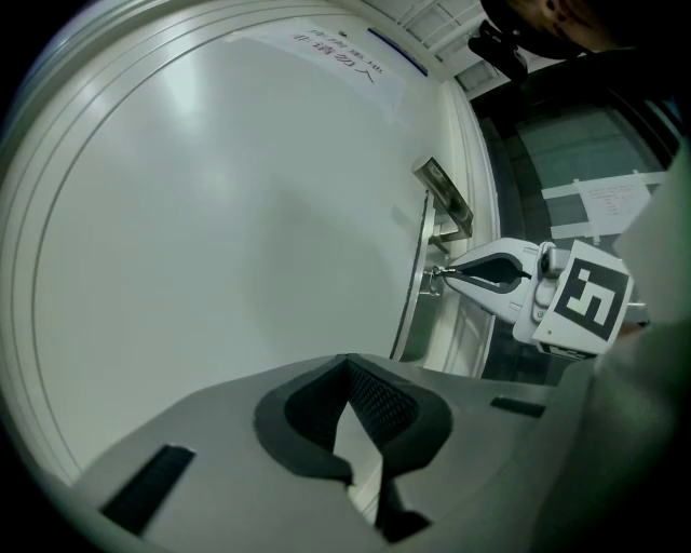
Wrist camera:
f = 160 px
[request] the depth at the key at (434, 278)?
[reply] 217 mm
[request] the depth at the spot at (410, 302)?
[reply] 202 mm
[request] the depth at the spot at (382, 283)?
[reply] 184 mm
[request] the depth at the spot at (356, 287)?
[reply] 167 mm
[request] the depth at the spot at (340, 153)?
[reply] 159 mm
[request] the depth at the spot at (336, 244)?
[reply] 156 mm
